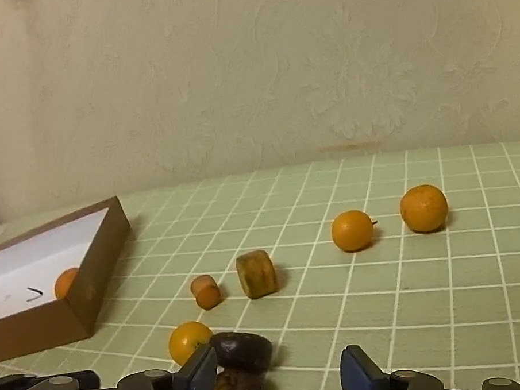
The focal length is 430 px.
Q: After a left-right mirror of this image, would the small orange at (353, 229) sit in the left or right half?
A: left
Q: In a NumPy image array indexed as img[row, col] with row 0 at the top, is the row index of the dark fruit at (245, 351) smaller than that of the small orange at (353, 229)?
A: no
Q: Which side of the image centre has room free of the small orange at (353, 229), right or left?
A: left
